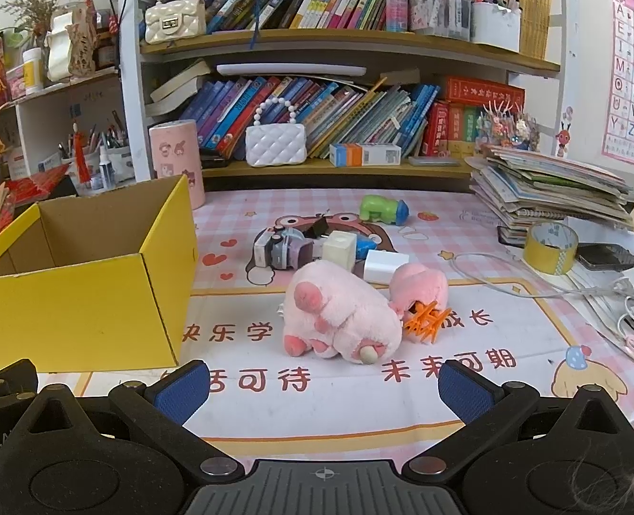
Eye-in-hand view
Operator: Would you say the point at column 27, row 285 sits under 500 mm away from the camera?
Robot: yes
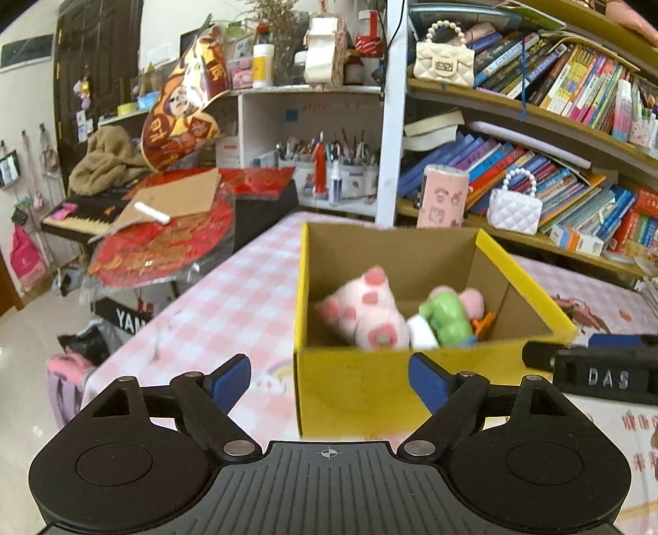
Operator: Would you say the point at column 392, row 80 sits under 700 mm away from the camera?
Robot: yes
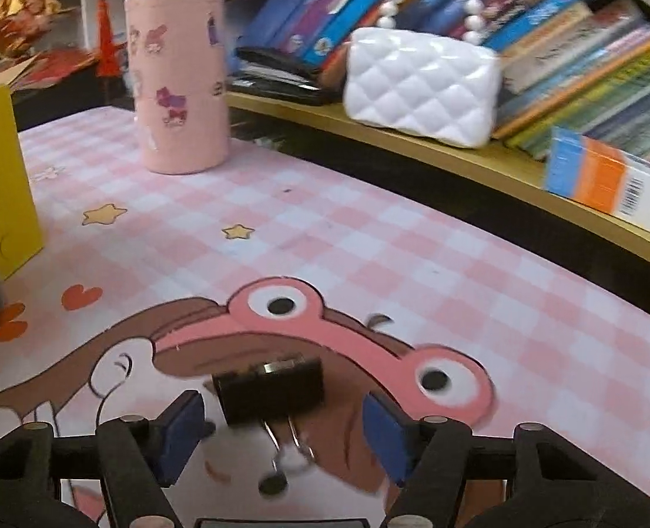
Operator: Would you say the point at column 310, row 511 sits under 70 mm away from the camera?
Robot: no
